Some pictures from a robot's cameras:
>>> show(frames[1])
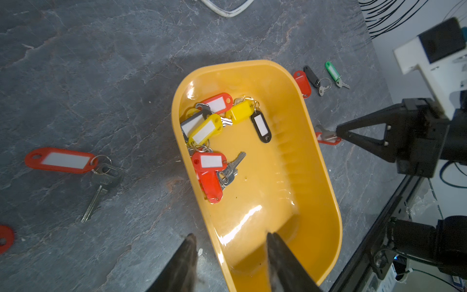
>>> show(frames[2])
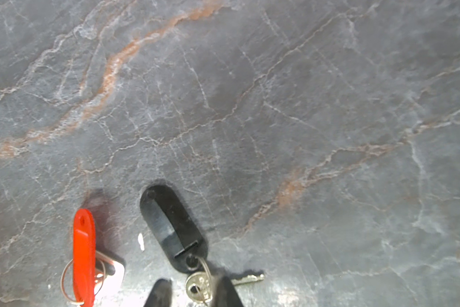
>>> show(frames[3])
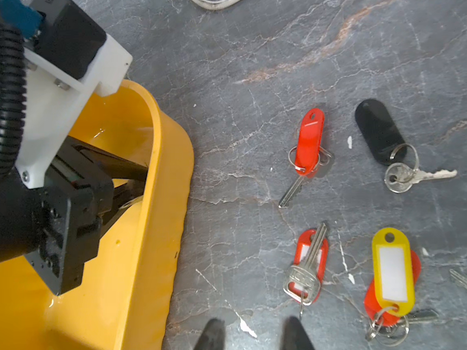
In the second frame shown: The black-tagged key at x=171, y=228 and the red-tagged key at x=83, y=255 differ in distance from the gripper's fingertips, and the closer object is the black-tagged key.
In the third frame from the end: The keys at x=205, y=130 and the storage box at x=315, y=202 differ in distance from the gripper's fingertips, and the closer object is the keys.
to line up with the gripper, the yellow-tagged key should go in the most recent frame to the left.
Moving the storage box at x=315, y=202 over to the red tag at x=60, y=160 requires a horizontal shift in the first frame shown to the left.
